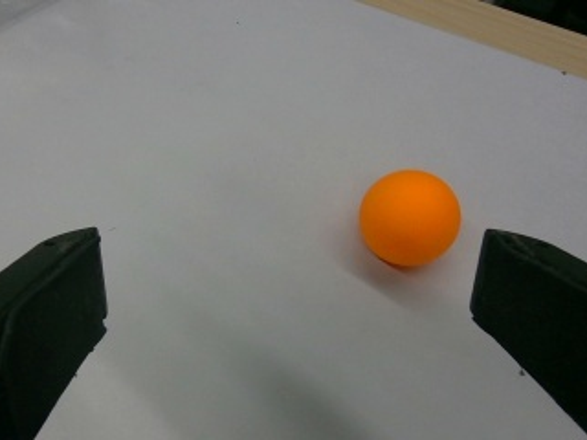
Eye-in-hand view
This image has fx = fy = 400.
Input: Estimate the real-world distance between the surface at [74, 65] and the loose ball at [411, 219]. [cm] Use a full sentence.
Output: The distance from the surface at [74, 65] to the loose ball at [411, 219] is 22.6cm.
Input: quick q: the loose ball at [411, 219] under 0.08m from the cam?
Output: No.
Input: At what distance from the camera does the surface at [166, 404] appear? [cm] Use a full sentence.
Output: In camera coordinates, the surface at [166, 404] has a depth of 14.3cm.
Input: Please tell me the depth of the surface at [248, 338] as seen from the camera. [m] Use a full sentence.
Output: The surface at [248, 338] sits 0.158m from the camera.
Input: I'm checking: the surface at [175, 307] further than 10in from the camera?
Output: No.
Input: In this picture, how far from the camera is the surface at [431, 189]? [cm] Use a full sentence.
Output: The surface at [431, 189] has a depth from the camera of 15.7cm.
